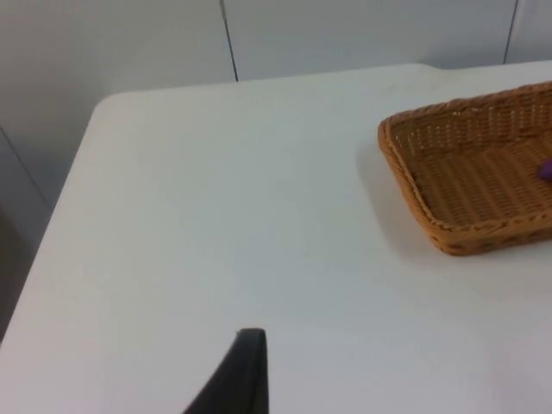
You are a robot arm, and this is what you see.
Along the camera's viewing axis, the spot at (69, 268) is 0.570 meters out.
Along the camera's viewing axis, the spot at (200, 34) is 0.751 meters out.
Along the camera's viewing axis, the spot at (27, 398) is 0.465 meters out.
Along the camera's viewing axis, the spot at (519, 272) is 0.516 meters out.
